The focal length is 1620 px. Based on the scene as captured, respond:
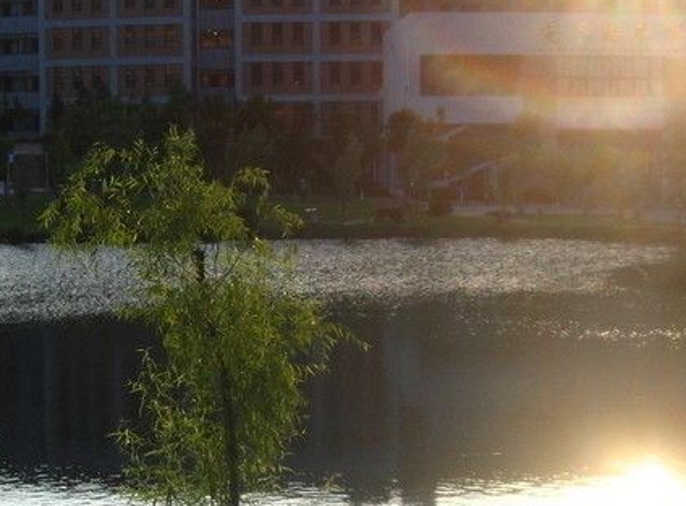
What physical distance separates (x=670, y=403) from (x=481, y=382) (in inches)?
152

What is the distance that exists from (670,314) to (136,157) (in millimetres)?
31020

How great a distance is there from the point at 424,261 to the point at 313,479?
1546 inches

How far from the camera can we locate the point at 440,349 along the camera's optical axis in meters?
35.4

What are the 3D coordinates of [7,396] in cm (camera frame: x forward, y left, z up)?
(2878, 602, -258)

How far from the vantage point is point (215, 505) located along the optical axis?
12.7 m

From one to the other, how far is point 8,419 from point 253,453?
14497mm

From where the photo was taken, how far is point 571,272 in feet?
183

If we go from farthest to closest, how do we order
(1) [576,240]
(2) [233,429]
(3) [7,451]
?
(1) [576,240] → (3) [7,451] → (2) [233,429]

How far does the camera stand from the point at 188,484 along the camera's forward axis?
12.7 m

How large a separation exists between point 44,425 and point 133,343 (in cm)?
1027

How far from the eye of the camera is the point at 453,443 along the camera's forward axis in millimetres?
24431

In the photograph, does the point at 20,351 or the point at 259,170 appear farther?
the point at 20,351

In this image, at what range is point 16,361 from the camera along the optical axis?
109ft

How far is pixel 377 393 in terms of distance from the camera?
29503 mm

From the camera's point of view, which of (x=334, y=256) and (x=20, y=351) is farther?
(x=334, y=256)

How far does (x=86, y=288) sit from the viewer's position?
1947 inches

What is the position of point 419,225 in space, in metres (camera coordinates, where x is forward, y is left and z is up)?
(77.35, -3.63, 1.29)

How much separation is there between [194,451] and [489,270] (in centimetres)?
4392

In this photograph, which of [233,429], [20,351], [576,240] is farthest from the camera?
[576,240]

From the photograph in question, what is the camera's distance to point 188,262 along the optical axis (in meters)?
12.8

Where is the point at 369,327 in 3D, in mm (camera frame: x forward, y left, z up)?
(39272, -642, -1805)

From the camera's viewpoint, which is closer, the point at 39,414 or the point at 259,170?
the point at 259,170
